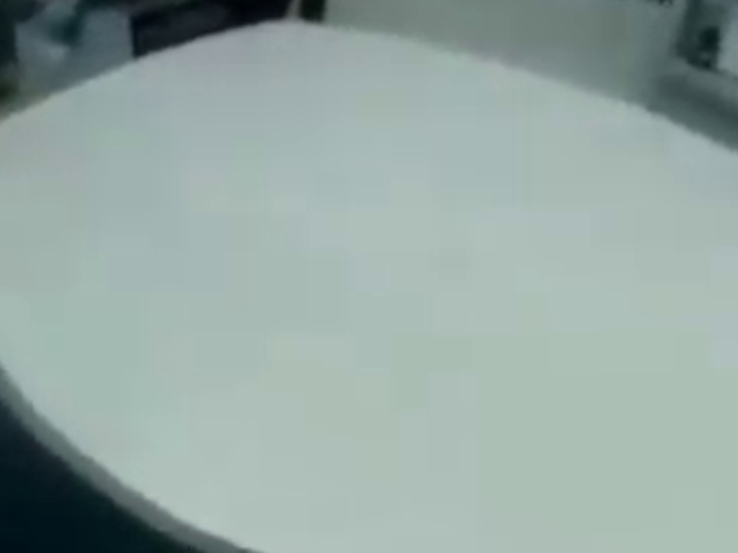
What's the depth of the spot at pixel (401, 87) in this frame?
0.667 m

What's the depth of the spot at pixel (670, 267) in this frame?
0.377 m

What's the depth of the spot at pixel (424, 204) in this frame?
0.414 m

What's the depth of the spot at pixel (64, 100) in this frame?
0.672 m

What's the depth of the spot at pixel (325, 242) in this frame?
0.365 m

What's the depth of the spot at pixel (724, 209) in this frame?
0.491 m

How far is the spot at pixel (338, 105) from me, looking through this camera?
0.593 m

